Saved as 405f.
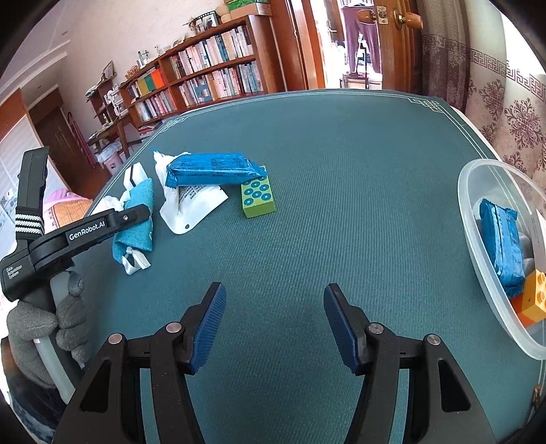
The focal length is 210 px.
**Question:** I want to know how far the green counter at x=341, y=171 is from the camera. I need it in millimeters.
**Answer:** 215

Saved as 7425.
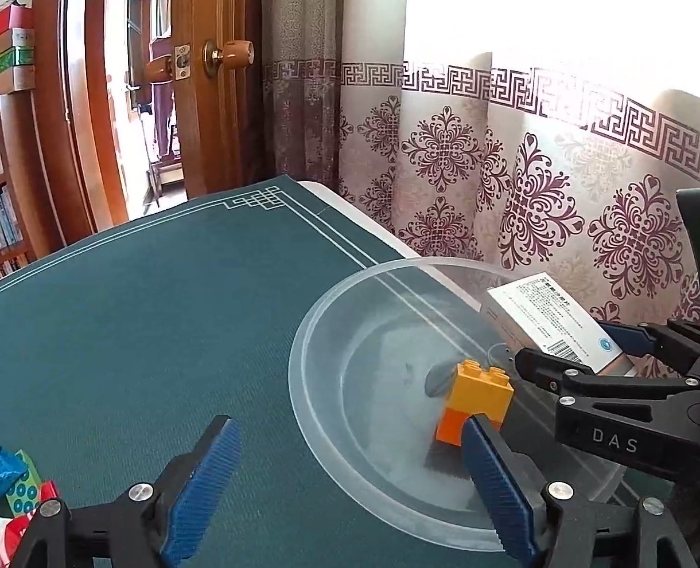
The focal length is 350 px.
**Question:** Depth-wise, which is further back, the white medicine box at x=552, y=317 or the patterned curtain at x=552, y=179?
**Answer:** patterned curtain

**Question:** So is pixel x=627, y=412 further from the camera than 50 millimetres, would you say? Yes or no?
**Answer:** Yes

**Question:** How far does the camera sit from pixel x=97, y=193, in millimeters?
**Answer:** 1134

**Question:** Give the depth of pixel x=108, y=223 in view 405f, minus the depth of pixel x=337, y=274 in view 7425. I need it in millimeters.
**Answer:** -189

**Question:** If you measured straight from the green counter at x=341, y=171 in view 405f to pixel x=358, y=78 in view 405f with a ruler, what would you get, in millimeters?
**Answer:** 3022

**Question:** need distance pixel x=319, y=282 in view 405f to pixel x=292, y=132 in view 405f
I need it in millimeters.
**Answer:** 233

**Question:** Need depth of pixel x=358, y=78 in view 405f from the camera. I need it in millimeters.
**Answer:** 2155

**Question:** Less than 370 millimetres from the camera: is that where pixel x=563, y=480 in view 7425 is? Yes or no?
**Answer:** Yes

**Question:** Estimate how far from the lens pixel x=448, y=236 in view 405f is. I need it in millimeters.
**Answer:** 139

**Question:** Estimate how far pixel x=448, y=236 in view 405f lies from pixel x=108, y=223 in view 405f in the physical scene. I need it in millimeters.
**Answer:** 294

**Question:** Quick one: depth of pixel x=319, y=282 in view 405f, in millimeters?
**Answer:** 148

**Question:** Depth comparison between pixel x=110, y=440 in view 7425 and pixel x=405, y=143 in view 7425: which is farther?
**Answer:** pixel x=405, y=143 in view 7425

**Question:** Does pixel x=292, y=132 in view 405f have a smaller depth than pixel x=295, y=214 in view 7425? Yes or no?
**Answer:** Yes

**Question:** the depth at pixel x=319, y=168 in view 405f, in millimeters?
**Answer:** 224

